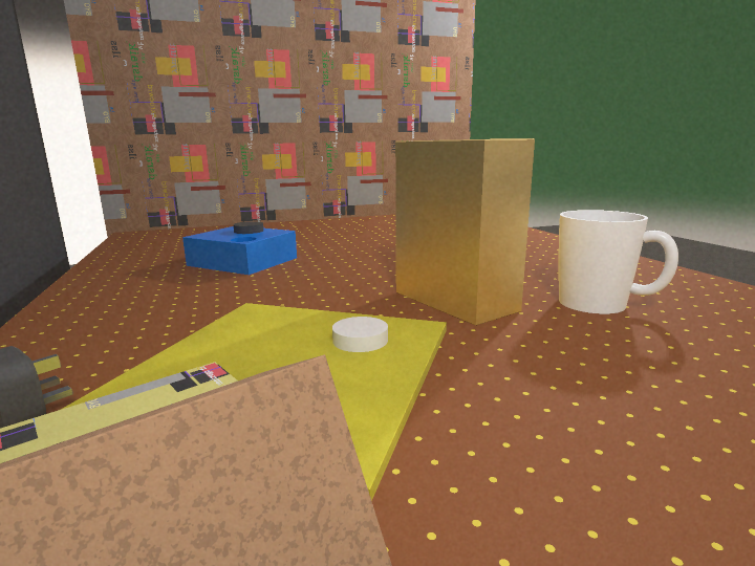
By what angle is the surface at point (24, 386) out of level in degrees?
88 degrees
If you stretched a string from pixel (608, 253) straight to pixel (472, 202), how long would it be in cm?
14 centimetres
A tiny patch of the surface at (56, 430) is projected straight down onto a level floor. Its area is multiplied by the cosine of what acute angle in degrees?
0 degrees
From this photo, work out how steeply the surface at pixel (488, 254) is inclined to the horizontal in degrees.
90 degrees
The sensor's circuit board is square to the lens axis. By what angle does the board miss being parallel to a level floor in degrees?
73 degrees
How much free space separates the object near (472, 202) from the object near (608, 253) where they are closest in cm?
4 centimetres
